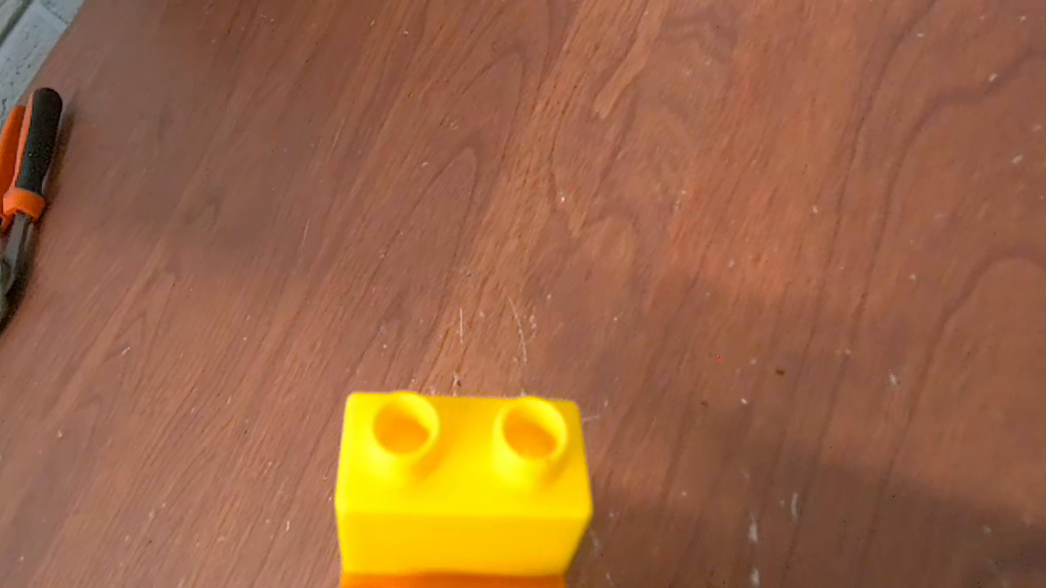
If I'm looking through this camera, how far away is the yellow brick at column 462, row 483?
Estimated at 8.6 centimetres.
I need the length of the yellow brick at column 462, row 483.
I make the yellow brick at column 462, row 483 about 3.1 centimetres.
